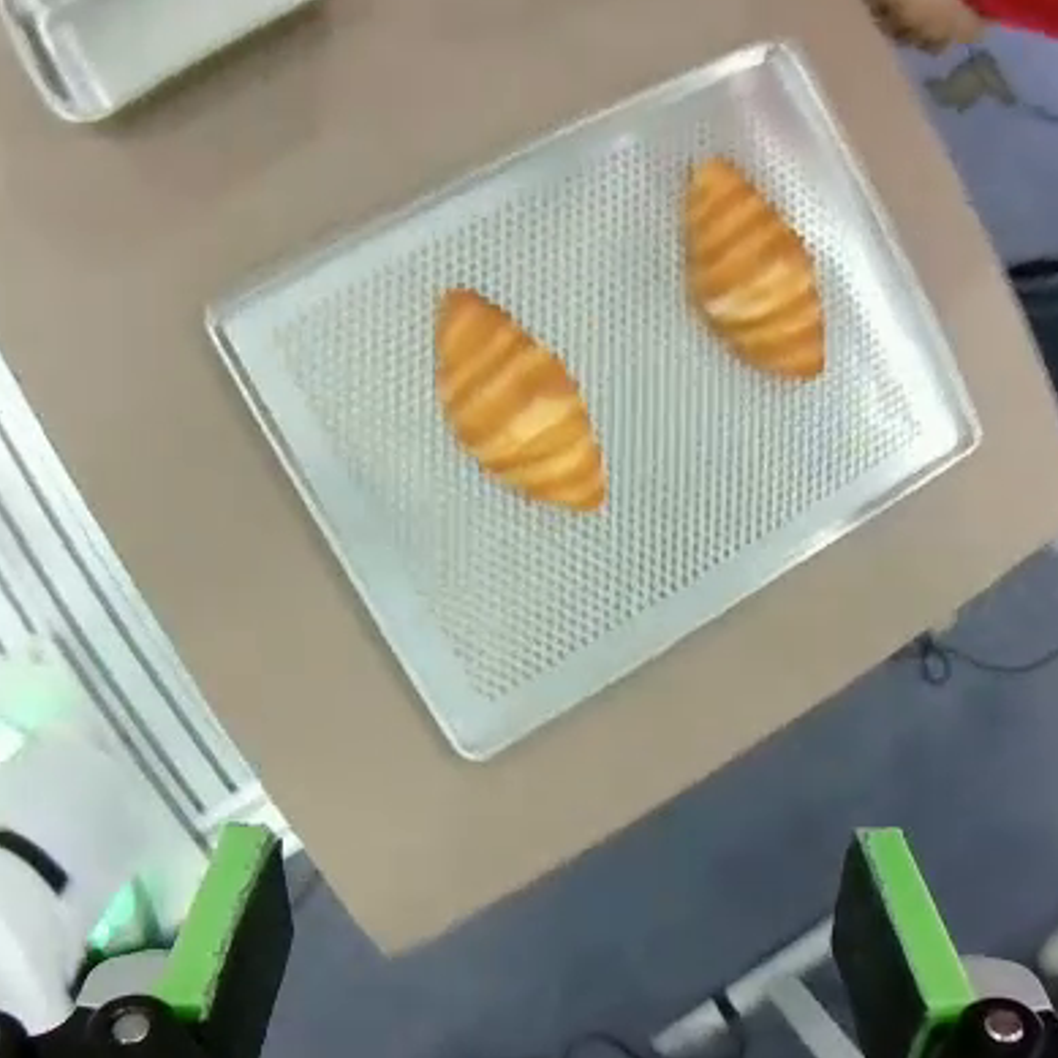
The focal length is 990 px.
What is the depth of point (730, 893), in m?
1.649
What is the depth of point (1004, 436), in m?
0.652
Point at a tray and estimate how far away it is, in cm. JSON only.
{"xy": [515, 610], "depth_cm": 58.3}
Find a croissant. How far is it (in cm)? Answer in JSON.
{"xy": [515, 406], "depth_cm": 52.0}
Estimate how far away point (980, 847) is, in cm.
177.3
